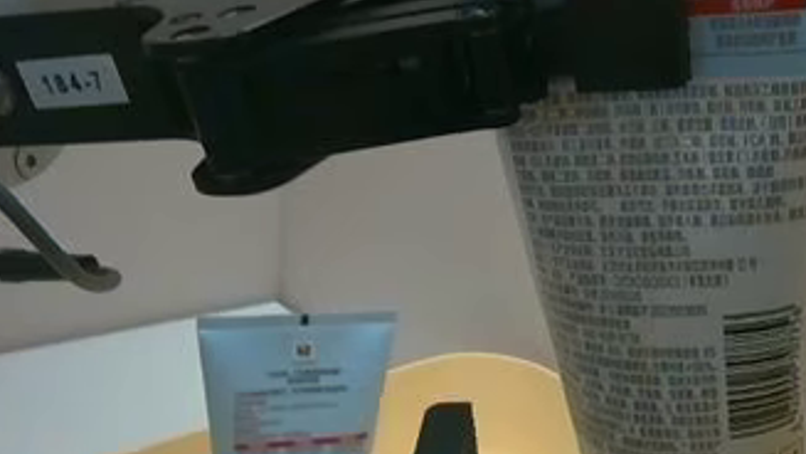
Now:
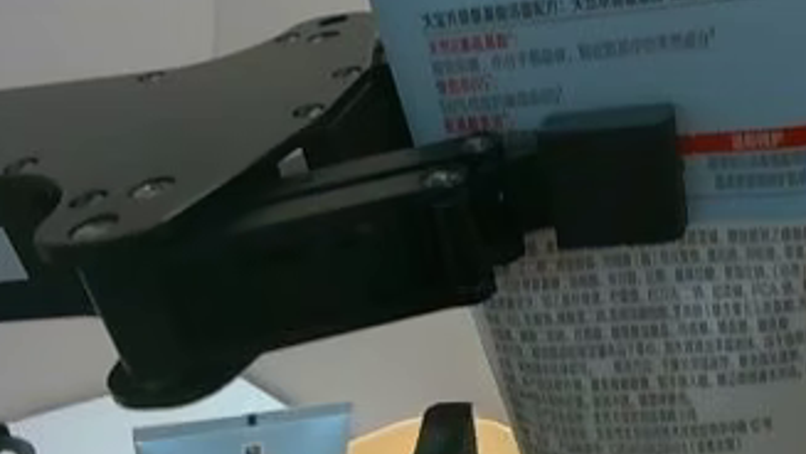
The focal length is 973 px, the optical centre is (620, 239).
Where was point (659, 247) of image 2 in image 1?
[665, 98]
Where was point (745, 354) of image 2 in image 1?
[735, 198]
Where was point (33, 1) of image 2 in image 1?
out of view
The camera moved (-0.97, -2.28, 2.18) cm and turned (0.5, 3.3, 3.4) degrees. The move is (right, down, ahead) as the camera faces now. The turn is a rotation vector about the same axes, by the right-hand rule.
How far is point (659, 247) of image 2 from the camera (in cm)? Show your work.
Match in image 1: (665, 98)
Lens distortion: small
Corrected for the turn = (665, 98) rotated by (-0.5, -3.3, -3.4) degrees = (601, 106)
Parallax in y = 106 - 247 = -141 px
Pixels from centre = 106 - 239 = -133 px
Depth = (focal length · move down - pixels from centre · move ahead) / parallax = (973 · (-2.28) - (-133) · 2.18) / (-141) = (-2218.44 - (-289.94)) / (-141) = -1928.5 / (-141) = 13.7 cm
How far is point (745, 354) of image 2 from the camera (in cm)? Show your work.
Match in image 1: (735, 198)
Lens distortion: small
Corrected for the turn = (735, 198) rotated by (-0.5, -3.3, -3.4) degrees = (676, 202)
Parallax in y = 202 - 354 = -152 px
Pixels from centre = 202 - 239 = -37 px
Depth = (focal length · move down - pixels from centre · move ahead) / parallax = (973 · (-2.28) - (-37) · 2.18) / (-152) = (-2218.44 - (-80.66)) / (-152) = -2137.78 / (-152) = 14.1 cm
